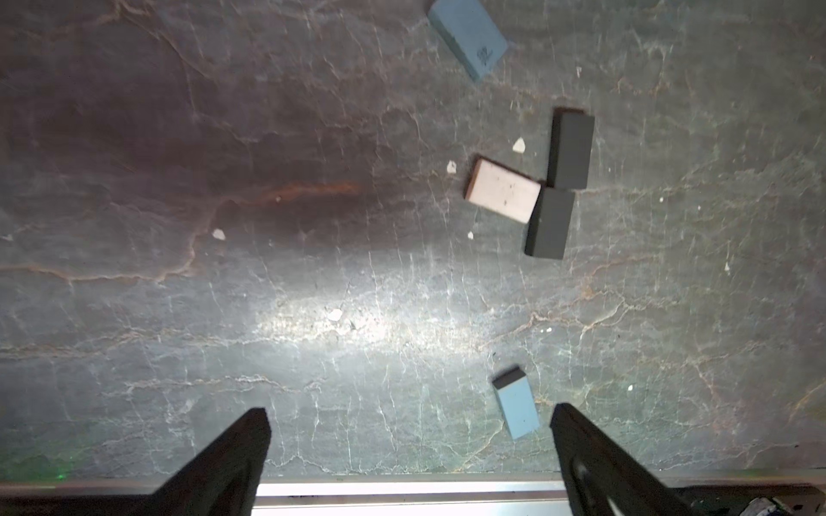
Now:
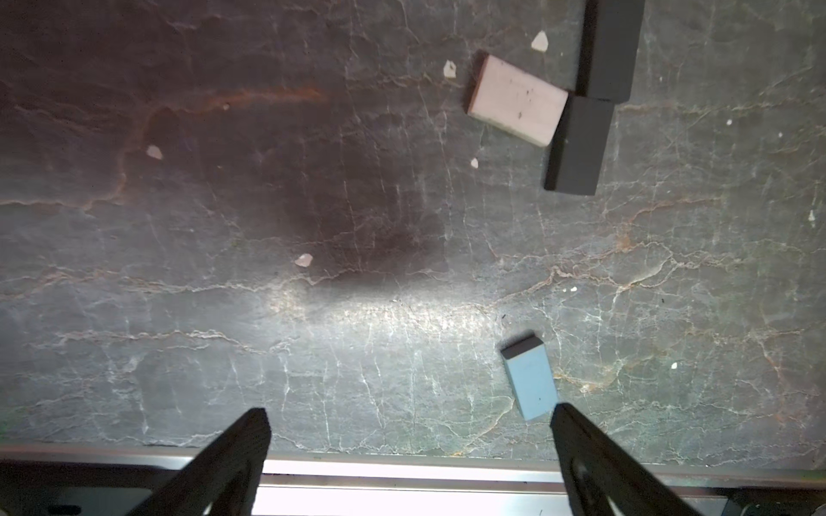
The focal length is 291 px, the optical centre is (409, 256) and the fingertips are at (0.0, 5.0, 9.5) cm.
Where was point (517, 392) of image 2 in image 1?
[506, 415]
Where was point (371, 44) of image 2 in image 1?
[392, 150]
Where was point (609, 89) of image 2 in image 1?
[571, 183]
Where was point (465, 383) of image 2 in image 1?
[464, 410]
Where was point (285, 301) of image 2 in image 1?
[318, 348]
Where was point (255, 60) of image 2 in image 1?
[303, 164]
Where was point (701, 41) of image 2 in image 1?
[637, 142]
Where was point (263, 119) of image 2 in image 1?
[307, 207]
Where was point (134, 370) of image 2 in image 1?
[189, 411]
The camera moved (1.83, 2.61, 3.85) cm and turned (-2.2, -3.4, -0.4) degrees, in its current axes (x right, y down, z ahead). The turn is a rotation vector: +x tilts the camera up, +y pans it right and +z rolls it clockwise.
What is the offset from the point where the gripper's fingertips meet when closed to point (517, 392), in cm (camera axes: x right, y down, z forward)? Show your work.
Match in image 1: (506, 415)
Lens distortion: small, but non-square pixels can throw off triangulation
Depth by eye ~ 17.8 cm
Right of the camera ~ 6.6 cm
Down from the camera ~ 7.8 cm
Offset = (right, down, depth) - fingertips = (6.6, 7.8, 17.8) - (0.0, 5.0, 9.5) = (6.6, 2.8, 8.3) cm
Between the fingers? no
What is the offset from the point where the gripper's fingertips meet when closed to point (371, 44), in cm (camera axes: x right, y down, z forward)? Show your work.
Match in image 1: (392, 150)
Lens distortion: small
Without the rotation = (392, 150) rotated by (2.2, 3.4, 0.4) degrees = (410, 137)
Disparity in y = 137 - 44 = 93 px
Pixels from centre = 137 - 256 = -119 px
Depth = (focal length * move down - pixels from centre * move ahead) / disparity = (291 * 2.61 - (-119) * 3.85) / 93 = (759.51 - (-458.15)) / 93 = 1217.66 / 93 = 13.1 cm
Right of the camera ~ -1.7 cm
Down from the camera ~ -9.0 cm
Offset = (right, down, depth) - fingertips = (-1.7, -9.0, 13.1) - (0.0, 5.0, 9.5) = (-1.7, -14.0, 3.6) cm
Between the fingers? no
